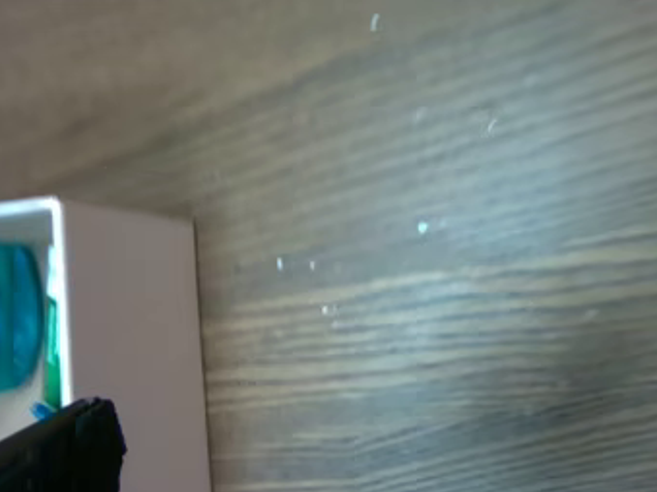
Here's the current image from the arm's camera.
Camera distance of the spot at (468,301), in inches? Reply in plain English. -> The spot at (468,301) is at a depth of 11.8in.
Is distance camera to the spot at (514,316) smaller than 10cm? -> No
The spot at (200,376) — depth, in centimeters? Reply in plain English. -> In this image, the depth of the spot at (200,376) is roughly 33.5cm.
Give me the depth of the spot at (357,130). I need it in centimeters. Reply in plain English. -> In camera coordinates, the spot at (357,130) has a depth of 32.1cm.
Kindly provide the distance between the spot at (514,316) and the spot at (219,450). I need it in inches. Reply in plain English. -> From the spot at (514,316) to the spot at (219,450) it is 6.4in.
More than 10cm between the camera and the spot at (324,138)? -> Yes
